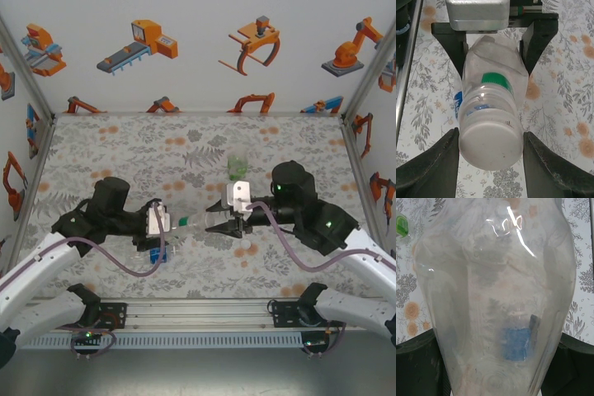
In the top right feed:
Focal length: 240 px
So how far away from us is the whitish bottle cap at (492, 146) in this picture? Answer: Along the camera's viewing axis, the whitish bottle cap at (492, 146) is 0.142m out.
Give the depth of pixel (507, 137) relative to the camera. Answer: Judging by eye, pixel (507, 137) is 0.139m from the camera.
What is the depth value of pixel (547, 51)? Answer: Seen from the camera, pixel (547, 51) lies at a depth of 0.594m.
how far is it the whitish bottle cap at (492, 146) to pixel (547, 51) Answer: The straight-line distance between the whitish bottle cap at (492, 146) and pixel (547, 51) is 0.492m.
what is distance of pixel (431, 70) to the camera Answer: From the lens, pixel (431, 70) is about 0.496m away.
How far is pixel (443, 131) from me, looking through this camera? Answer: The estimated depth of pixel (443, 131) from the camera is 0.448m.
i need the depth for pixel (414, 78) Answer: The depth of pixel (414, 78) is 0.479m.
